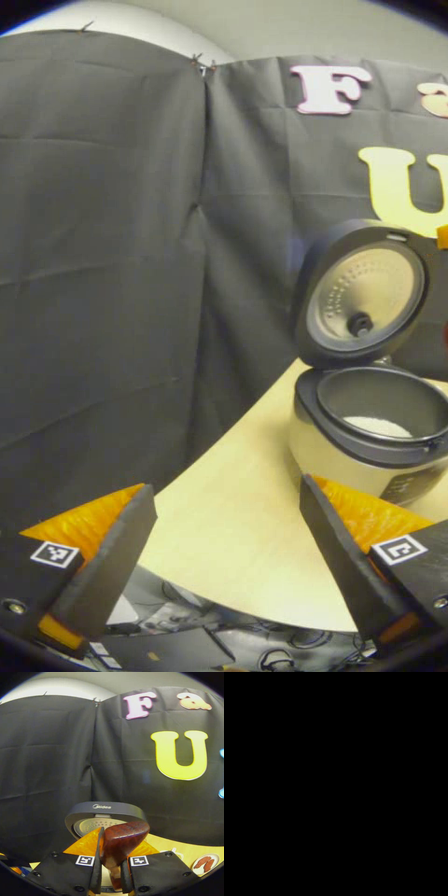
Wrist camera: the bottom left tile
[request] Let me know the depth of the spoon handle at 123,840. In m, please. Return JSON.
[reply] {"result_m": 0.060}
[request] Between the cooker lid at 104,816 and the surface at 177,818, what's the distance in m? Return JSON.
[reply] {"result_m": 0.531}
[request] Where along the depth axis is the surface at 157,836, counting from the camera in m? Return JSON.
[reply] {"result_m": 0.551}
